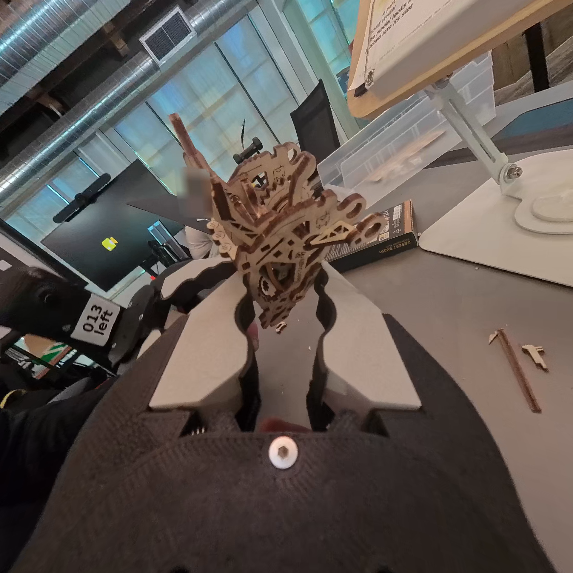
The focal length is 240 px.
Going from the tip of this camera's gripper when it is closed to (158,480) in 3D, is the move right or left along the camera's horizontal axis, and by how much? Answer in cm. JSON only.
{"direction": "left", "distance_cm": 2.5}

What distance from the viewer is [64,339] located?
0.188 m

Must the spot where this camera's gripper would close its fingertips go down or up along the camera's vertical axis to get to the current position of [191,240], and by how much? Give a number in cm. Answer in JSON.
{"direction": "up", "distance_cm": 31.0}

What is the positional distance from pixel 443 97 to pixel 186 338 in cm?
27.5

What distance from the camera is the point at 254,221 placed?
3.68 inches

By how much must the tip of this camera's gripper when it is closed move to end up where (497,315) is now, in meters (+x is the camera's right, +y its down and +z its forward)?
(0.155, 0.036, 0.025)

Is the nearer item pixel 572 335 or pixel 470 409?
pixel 470 409

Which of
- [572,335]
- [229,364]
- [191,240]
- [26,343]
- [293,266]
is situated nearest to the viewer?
[229,364]

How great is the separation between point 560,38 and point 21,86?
5.051 metres

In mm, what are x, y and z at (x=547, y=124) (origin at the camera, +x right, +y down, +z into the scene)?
(340, -211, 313)

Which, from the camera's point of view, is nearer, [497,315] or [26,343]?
[497,315]

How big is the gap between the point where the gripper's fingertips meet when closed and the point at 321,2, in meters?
6.113

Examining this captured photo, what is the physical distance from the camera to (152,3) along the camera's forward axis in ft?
10.759

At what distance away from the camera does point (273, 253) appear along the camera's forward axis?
9.8 centimetres

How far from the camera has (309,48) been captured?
4125mm

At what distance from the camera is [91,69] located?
343.0cm

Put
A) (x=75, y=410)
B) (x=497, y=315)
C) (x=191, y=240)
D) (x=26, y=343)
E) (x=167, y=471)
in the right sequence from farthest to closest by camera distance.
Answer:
(x=26, y=343), (x=191, y=240), (x=75, y=410), (x=497, y=315), (x=167, y=471)

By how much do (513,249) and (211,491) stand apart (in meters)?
0.272

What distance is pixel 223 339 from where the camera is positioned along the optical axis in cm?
8.1

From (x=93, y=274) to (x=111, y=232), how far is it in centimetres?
67.8

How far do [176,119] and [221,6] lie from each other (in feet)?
16.723

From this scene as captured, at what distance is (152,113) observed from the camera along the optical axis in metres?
4.144

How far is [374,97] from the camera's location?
231 millimetres

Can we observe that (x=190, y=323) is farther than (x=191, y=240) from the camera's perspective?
No

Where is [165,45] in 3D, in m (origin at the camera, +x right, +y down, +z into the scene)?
(-1.630, -3.257, 3.245)

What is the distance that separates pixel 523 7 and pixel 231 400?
0.748 feet

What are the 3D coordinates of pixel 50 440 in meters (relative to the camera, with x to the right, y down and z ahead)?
(-0.280, 0.182, 0.285)
